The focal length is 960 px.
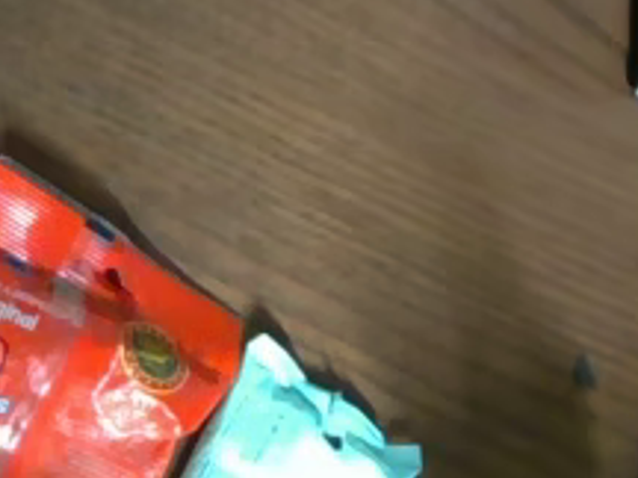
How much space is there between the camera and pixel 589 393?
0.44m

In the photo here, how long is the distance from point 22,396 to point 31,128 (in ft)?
0.31

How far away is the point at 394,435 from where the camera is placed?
397 mm

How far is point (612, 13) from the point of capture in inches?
17.38

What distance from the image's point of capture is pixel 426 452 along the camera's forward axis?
404 mm

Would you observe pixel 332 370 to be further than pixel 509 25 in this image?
No

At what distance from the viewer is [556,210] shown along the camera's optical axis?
1.411 feet

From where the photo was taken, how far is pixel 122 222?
343 mm

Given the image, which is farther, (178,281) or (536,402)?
(536,402)

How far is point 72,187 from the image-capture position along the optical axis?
1.097 ft

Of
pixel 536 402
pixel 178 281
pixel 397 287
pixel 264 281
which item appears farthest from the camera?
pixel 536 402

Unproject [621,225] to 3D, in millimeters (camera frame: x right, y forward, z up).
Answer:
(130, 446, 6)

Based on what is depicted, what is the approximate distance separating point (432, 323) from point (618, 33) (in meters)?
0.16

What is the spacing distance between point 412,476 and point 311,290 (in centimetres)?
7.9

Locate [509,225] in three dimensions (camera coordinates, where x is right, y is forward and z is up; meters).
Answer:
(0.078, 0.419, 0.006)

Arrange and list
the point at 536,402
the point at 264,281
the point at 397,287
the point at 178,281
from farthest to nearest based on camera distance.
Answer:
the point at 536,402
the point at 397,287
the point at 264,281
the point at 178,281

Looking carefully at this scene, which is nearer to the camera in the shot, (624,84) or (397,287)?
(397,287)

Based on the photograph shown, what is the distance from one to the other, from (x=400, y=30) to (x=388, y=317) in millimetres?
115

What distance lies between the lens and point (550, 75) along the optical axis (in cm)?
42.7

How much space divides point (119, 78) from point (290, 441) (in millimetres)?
145

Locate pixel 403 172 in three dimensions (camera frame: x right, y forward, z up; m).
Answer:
(0.032, 0.396, 0.027)

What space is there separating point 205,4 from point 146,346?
130 mm

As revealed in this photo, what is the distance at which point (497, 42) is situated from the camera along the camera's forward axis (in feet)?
1.36
